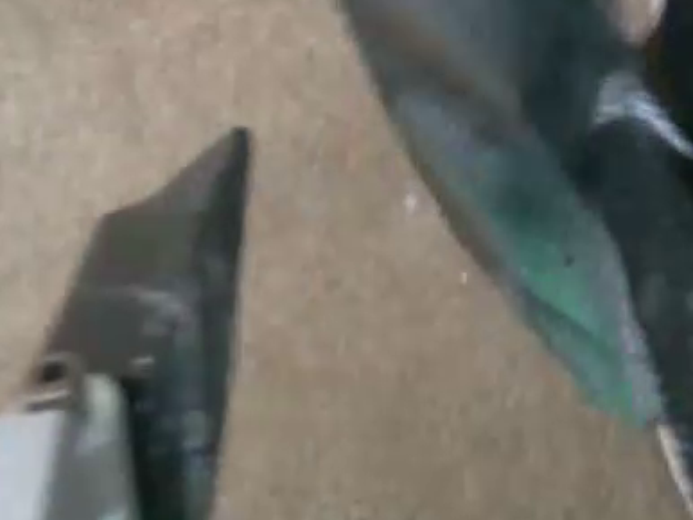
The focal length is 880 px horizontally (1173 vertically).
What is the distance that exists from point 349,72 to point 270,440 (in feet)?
0.53

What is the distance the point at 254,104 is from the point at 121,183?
76 mm

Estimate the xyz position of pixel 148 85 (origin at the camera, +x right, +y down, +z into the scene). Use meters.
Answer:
(-0.110, -0.074, 0.492)

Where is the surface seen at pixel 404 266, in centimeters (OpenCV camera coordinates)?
(2.8, 0.2, 41.4)

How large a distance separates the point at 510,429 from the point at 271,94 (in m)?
0.19

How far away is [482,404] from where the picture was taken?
1.241 ft

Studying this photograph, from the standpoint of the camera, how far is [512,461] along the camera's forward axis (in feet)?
1.20

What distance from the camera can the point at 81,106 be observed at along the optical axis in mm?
491

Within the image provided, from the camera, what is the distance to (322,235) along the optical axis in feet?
1.41

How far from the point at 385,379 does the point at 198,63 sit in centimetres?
18.7

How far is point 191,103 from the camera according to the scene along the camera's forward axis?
48.0cm

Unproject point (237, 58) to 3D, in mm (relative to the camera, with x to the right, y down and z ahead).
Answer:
(-60, -85, 488)

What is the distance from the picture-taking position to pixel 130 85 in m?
0.49

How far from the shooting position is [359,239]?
42.5cm

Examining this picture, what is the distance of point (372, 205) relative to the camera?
1.418ft

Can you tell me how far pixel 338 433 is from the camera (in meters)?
0.38
